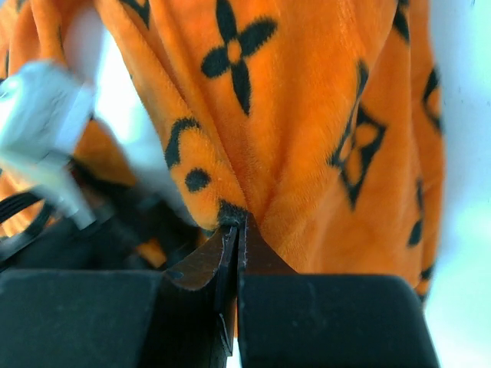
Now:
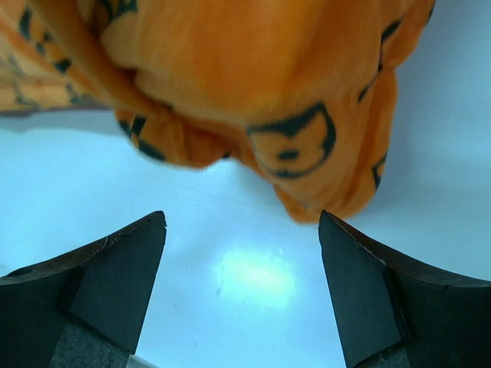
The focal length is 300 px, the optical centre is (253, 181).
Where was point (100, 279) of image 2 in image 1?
on the gripper
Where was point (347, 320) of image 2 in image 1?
on the gripper
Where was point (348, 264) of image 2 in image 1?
on the gripper
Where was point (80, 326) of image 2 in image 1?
on the gripper
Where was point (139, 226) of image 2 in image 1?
on the gripper
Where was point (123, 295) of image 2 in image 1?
on the gripper
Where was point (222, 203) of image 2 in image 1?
hidden
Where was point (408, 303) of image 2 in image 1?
on the gripper
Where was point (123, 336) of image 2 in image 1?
on the gripper
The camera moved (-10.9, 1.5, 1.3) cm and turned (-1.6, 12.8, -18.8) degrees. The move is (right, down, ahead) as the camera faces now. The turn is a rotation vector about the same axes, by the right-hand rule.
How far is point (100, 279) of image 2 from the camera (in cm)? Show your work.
In image 1: it moves with the camera, so can't triangulate
Depth ≈ 8.6 cm
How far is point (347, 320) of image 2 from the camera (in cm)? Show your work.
In image 1: it moves with the camera, so can't triangulate
Depth ≈ 10.7 cm
